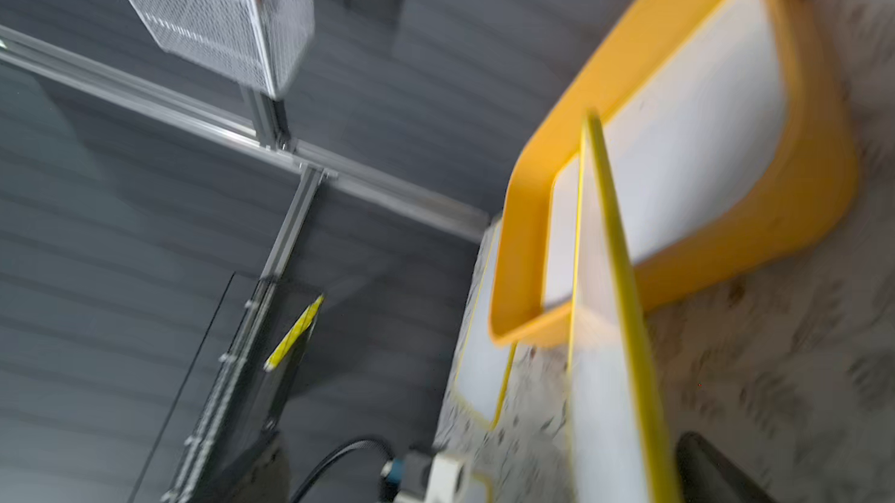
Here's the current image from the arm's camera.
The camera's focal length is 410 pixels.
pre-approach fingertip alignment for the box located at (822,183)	right by 0.164 m; up by 0.015 m
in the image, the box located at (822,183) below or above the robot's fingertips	above
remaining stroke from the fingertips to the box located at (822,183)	0.127 m
